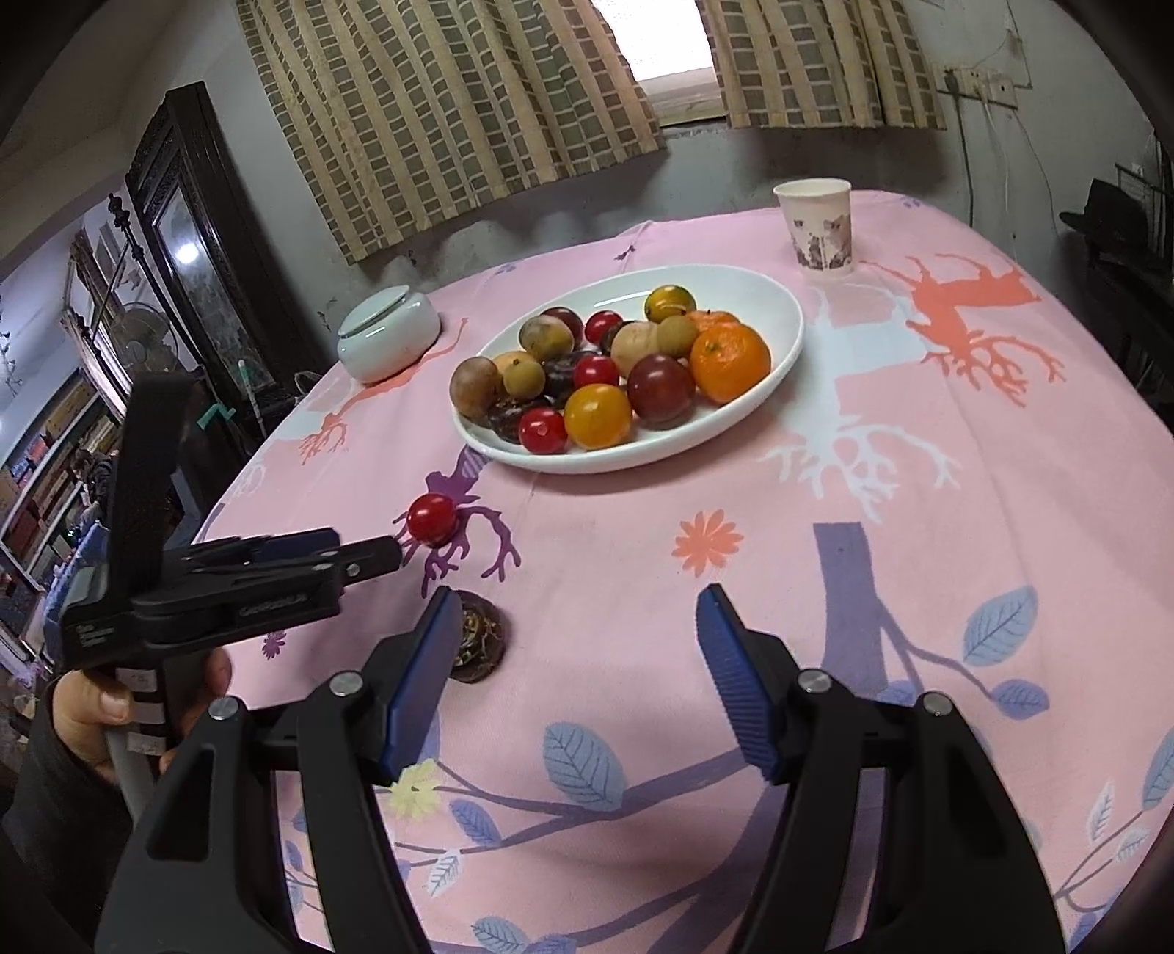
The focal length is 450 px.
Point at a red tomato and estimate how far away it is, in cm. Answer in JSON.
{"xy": [540, 428], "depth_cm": 25.9}
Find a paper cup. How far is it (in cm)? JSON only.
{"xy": [817, 207], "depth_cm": 28.4}
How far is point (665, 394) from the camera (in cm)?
23.9
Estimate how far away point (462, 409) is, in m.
0.29
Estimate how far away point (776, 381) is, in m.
0.22
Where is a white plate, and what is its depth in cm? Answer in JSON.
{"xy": [764, 306], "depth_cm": 29.8}
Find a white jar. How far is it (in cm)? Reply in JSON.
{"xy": [389, 332], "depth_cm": 47.5}
